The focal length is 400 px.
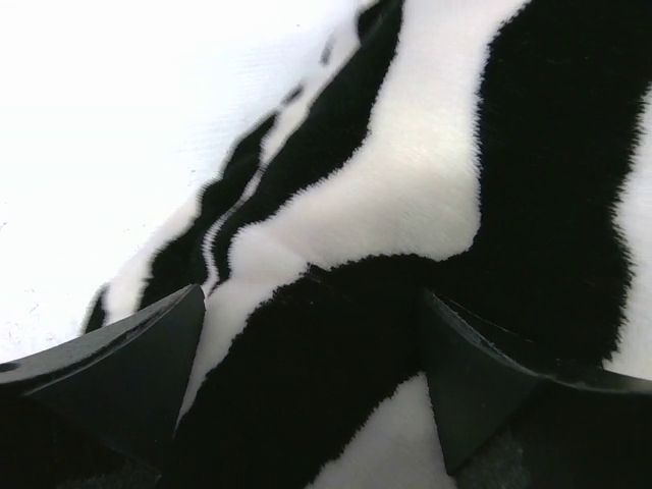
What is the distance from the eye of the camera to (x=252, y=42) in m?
0.28

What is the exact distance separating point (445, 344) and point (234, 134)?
21.7 centimetres

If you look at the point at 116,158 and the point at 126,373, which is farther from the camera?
the point at 116,158

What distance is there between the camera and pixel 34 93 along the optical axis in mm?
262

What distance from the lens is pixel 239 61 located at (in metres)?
0.28

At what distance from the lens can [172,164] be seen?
27.0cm

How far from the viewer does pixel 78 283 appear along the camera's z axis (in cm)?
26.0

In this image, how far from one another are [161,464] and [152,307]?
0.04 metres

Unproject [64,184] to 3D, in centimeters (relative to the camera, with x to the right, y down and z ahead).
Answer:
(-17.1, -4.2, 26.2)

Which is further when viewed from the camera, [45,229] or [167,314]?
[45,229]

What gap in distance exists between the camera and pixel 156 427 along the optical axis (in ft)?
0.36

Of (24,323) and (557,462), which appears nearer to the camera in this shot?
(557,462)

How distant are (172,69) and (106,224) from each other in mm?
115

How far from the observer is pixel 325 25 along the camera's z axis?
11.27 inches

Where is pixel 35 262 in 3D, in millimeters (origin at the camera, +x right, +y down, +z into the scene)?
(-188, 9, 258)

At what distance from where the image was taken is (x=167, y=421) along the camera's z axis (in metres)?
0.12

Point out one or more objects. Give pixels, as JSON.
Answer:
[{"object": "striped cloth", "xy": [428, 173]}]

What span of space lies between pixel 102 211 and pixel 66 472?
0.736ft
